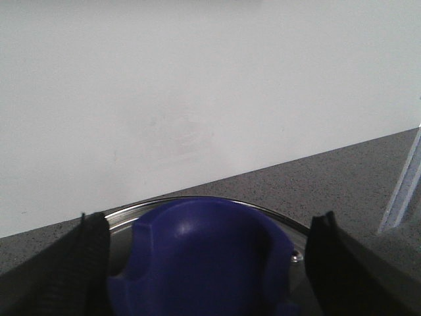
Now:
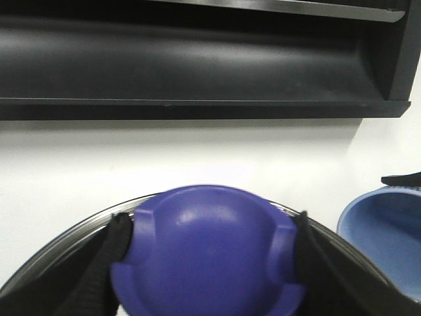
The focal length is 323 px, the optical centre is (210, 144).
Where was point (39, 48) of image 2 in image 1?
out of view
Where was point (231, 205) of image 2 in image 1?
moved
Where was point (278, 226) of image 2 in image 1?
moved
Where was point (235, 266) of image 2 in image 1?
moved
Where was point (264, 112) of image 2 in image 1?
out of view
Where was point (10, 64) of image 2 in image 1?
out of view
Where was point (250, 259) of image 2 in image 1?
moved
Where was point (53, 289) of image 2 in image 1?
on the gripper
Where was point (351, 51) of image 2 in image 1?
out of view
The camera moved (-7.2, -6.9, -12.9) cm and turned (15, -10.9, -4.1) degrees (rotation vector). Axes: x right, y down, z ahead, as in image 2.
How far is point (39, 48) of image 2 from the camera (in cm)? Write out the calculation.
Same point in image 1: out of view, so can't triangulate
Depth by eye ≈ 33.8 cm
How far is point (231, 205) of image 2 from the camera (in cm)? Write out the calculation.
Same point in image 1: it moved, so can't triangulate
Depth by eye ≈ 12.2 cm
